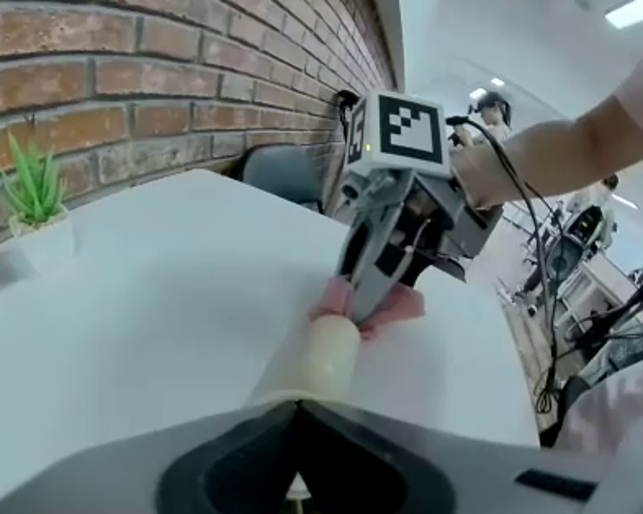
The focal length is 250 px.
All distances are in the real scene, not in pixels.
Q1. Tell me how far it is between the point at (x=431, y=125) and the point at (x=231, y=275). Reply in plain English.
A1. The 3D distance between the point at (x=431, y=125) and the point at (x=231, y=275) comes to 9 inches.

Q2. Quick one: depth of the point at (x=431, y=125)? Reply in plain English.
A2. Seen from the camera, the point at (x=431, y=125) lies at a depth of 7 inches.

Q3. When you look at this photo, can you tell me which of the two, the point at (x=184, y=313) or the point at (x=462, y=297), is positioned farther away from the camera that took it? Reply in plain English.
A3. Measured from the camera, the farther of the point at (x=184, y=313) and the point at (x=462, y=297) is the point at (x=462, y=297).

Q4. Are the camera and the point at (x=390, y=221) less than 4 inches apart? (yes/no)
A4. No.

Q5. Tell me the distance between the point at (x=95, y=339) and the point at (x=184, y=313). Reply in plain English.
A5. Between the point at (x=95, y=339) and the point at (x=184, y=313), the distance is 3 inches.

